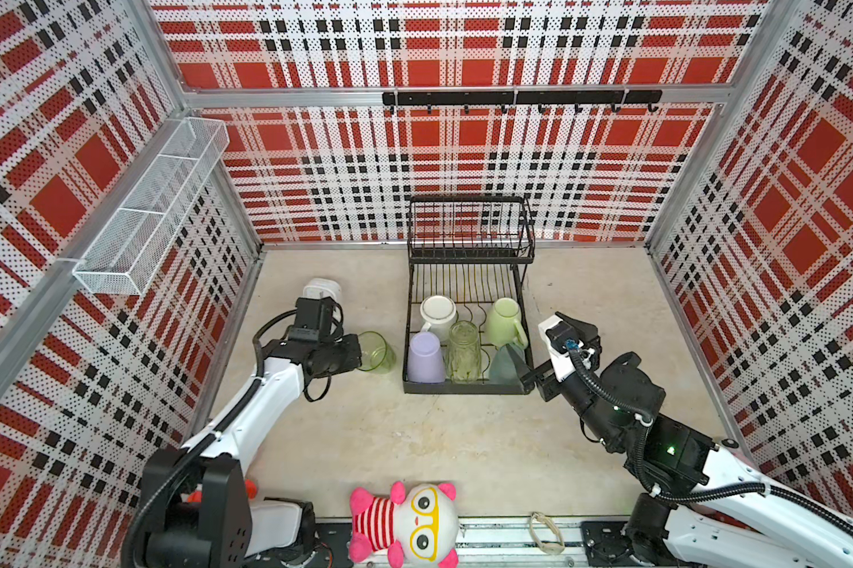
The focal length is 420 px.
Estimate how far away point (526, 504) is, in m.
0.798
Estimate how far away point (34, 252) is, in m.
0.595
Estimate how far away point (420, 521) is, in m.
0.707
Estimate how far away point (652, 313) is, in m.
1.076
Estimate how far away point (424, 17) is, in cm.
80.8
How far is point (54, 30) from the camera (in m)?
0.630
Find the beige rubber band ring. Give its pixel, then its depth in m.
(552, 548), 0.731 m
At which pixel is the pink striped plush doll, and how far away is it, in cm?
(420, 523), 70.2 cm
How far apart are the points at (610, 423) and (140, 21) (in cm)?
105.8
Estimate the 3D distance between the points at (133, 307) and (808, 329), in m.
1.235
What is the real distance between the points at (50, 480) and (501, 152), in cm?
105.4
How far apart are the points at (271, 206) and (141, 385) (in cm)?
56.5
